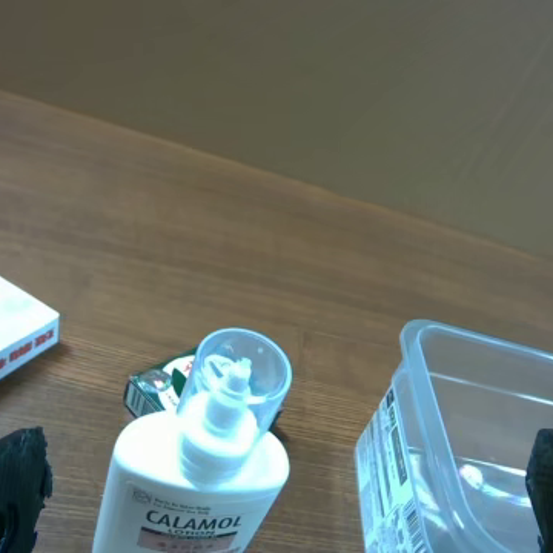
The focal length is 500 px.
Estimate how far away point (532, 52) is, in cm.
53.2
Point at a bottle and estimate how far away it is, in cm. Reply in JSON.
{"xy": [200, 466], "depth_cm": 15.3}
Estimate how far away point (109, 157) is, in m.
0.51
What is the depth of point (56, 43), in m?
0.53
